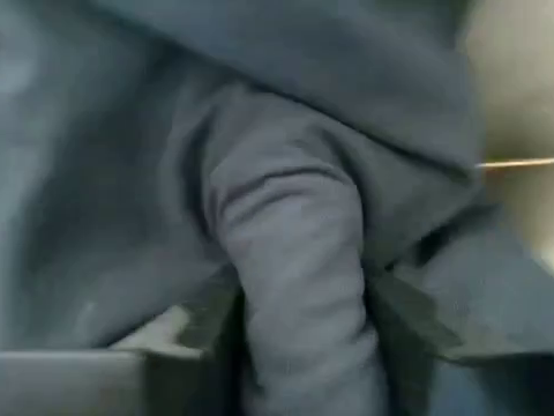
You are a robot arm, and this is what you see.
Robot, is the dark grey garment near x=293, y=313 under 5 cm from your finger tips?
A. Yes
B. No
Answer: A
